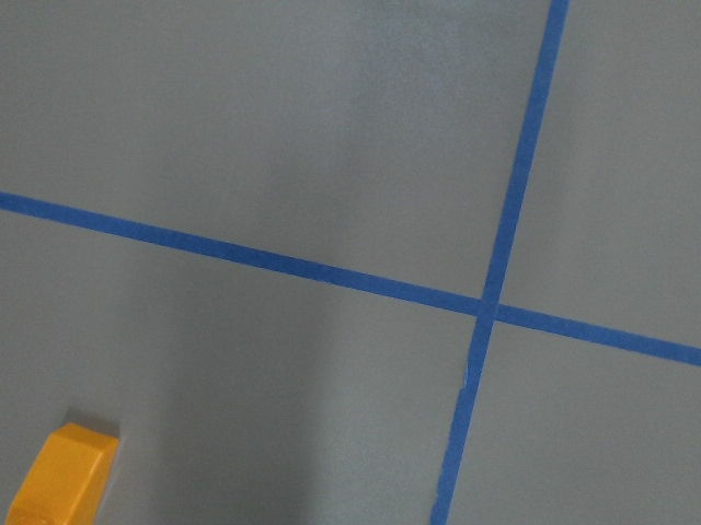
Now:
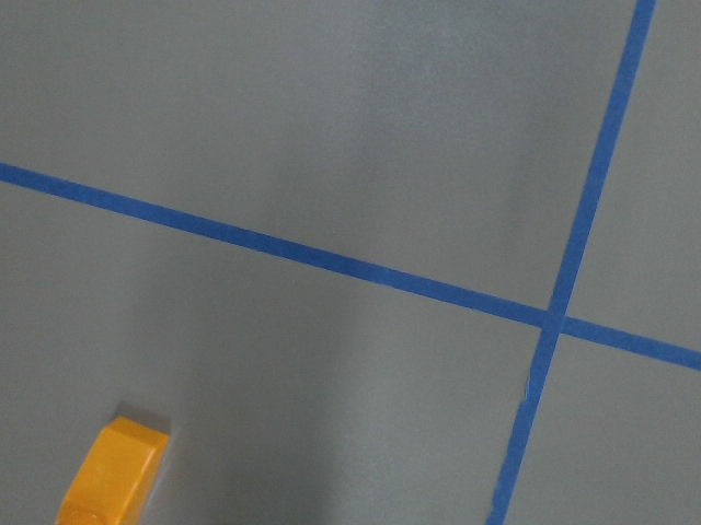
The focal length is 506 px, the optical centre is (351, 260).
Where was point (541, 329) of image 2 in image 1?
[476, 318]
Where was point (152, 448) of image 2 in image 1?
[100, 453]
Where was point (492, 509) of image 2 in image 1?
[438, 495]
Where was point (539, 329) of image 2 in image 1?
[474, 318]
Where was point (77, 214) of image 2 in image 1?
[19, 226]
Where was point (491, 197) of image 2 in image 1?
[422, 192]
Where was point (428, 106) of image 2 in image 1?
[358, 107]
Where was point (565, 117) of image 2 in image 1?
[489, 113]
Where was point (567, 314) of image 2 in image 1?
[500, 302]
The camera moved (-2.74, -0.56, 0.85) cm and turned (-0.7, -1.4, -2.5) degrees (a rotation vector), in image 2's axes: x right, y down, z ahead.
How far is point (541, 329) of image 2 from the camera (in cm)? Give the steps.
Same point in image 1: (476, 318)
Lens distortion: small
With the camera's turn undone = (476, 318) rotated by (0.7, 1.4, 2.5) degrees = (486, 318)
Shift in x = 486 - 541 = -55 px
Pixels from centre = 486 - 351 = 135 px
Depth = (focal length * move right - pixels from centre * move ahead) / shift = (506 * (-2.74) - 135 * 0.85) / (-55) = (-1386.44 - 114.75) / (-55) = -1501.19 / (-55) = 27.3 cm
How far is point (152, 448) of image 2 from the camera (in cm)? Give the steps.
Same point in image 1: (100, 453)
Lens distortion: small
With the camera's turn undone = (100, 453) rotated by (0.7, 1.4, 2.5) degrees = (108, 433)
Shift in x = 108 - 152 = -44 px
Pixels from centre = 108 - 351 = -243 px
Depth = (focal length * move right - pixels from centre * move ahead) / shift = (506 * (-2.74) - (-243) * 0.85) / (-44) = (-1386.44 - (-206.55)) / (-44) = -1179.89 / (-44) = 26.8 cm
